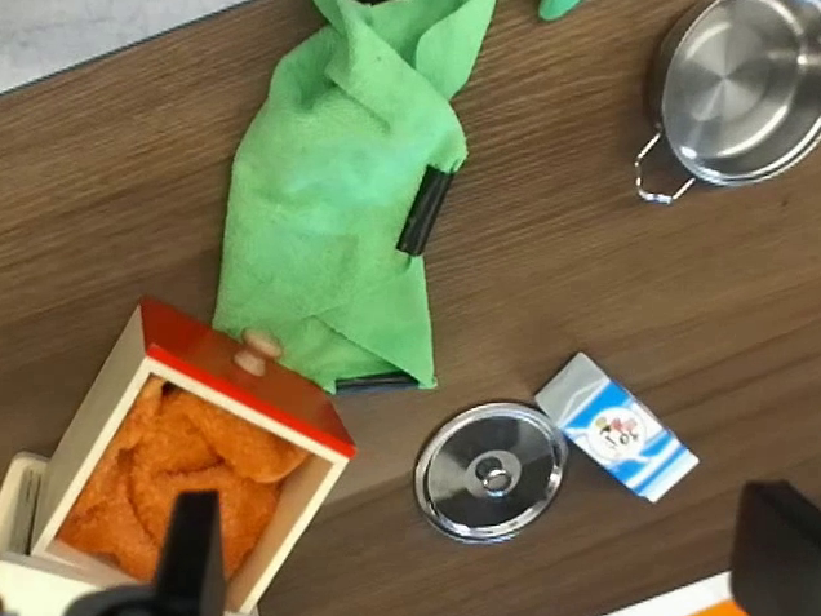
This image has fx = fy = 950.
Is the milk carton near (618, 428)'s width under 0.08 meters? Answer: Yes
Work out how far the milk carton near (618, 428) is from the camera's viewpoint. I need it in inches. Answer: 23.0 inches
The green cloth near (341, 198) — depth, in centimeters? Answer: 49.5 centimeters
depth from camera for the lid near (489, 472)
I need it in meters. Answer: 0.604 meters
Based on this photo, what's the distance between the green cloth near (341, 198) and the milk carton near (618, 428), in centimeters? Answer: 23.0 centimeters
